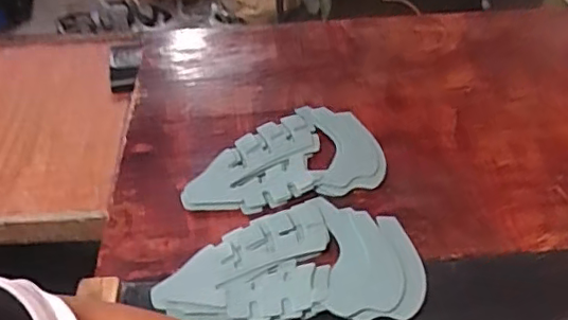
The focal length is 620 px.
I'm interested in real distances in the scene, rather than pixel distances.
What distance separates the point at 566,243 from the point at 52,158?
2.528 ft

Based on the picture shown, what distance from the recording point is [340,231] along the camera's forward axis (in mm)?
567

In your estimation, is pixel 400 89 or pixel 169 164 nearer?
pixel 169 164

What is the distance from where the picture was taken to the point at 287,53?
2.574 ft

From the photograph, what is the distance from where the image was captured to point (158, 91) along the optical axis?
753 mm

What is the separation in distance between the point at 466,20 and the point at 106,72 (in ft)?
2.099

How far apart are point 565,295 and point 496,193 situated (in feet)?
0.429

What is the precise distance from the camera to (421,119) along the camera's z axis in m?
0.697

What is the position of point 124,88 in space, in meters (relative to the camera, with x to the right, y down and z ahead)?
(-0.280, -0.125, 1.093)

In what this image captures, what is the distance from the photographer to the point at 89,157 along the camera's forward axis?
38.62 inches

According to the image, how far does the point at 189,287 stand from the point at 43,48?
0.900 metres

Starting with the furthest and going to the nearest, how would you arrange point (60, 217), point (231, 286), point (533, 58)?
point (60, 217)
point (533, 58)
point (231, 286)

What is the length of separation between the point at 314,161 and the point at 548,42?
383 mm

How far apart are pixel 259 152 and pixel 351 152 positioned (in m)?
0.095

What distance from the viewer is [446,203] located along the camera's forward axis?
59.6cm

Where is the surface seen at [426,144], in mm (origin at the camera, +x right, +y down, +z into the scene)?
(151, -16, 661)

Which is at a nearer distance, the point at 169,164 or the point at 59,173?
the point at 169,164

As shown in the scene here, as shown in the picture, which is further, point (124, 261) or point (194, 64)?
point (194, 64)

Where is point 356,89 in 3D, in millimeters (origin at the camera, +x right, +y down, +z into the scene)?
(85, -82, 726)

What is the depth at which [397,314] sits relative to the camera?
492 mm

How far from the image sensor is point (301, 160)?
64.0 centimetres

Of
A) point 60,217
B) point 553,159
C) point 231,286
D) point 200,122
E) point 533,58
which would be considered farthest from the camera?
point 60,217

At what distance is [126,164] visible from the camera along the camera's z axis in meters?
0.658
